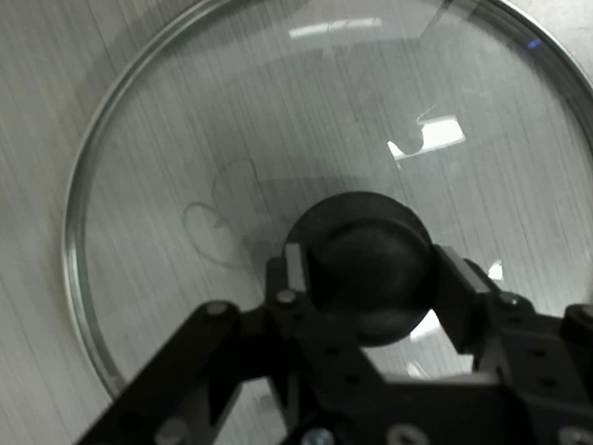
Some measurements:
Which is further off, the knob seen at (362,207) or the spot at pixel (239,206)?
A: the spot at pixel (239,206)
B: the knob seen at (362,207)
A: the spot at pixel (239,206)
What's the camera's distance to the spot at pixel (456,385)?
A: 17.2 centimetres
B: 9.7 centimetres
B: 9.7 centimetres
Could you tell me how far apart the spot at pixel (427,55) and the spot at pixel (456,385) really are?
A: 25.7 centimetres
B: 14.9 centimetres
B: 14.9 centimetres
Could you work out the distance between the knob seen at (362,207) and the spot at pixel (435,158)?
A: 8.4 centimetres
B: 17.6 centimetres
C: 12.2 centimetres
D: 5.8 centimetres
D: 5.8 centimetres
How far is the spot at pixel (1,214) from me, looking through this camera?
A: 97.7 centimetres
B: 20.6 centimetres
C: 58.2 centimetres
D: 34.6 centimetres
B: 20.6 centimetres
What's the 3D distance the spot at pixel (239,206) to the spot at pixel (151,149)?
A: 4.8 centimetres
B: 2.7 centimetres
A: 4.8 centimetres
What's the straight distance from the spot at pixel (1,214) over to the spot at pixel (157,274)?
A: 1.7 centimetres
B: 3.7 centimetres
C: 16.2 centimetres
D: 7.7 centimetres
D: 7.7 centimetres
